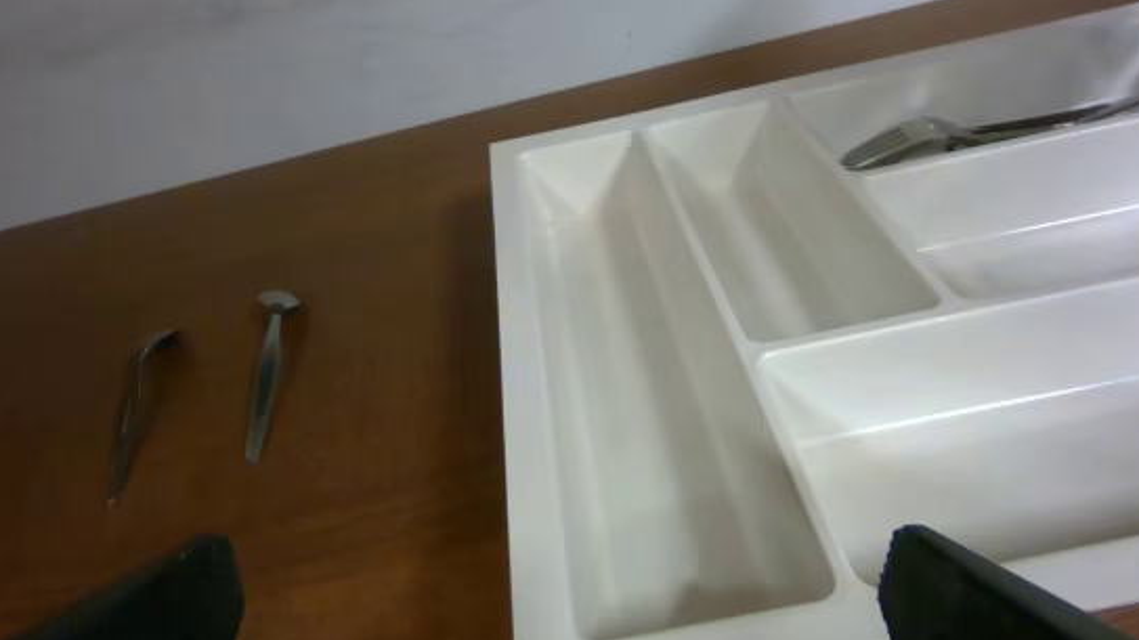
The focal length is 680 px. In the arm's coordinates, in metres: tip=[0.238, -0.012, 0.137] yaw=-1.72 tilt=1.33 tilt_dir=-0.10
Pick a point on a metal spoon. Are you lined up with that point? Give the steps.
Metal spoon: pixel (277, 301)
Spot straight below the gripper: below the picture
Offset right in the picture ≈ -0.203 m
Offset up in the picture ≈ 0.269 m
Picture right, in the arm's axes = (cos(yaw), sin(yaw)) = (cos(-1.72), sin(-1.72)) = (-0.149, -0.989)
Picture up, in the arm's axes = (-sin(yaw), cos(yaw)) = (0.989, -0.149)
Move = offset right × picture right + offset up × picture up = -0.203 × (-0.149, -0.989) + 0.269 × (0.989, -0.149) = (0.296, 0.161) m
Goal = tip + move = (0.238, -0.012) + (0.296, 0.161) = (0.534, 0.149) m
Length of the move = √(0.296² + 0.161²) = 0.337 m
Lined up (within 0.02 m)? 0.337 ≥ 0.02, so no
